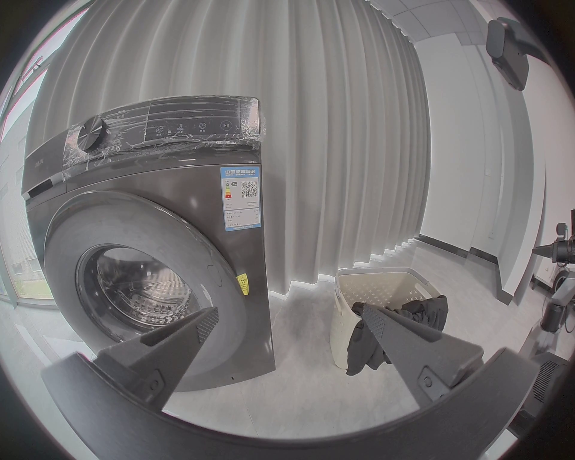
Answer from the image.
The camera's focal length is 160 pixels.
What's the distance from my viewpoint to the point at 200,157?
From where the picture was taken, the point at 200,157 is about 21.2 cm away.
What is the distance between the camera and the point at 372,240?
In camera coordinates, the point at 372,240 has a depth of 119.9 cm.
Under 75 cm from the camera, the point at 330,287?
No.
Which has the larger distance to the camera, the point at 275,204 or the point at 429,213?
Measured from the camera, the farther of the point at 275,204 and the point at 429,213 is the point at 429,213.
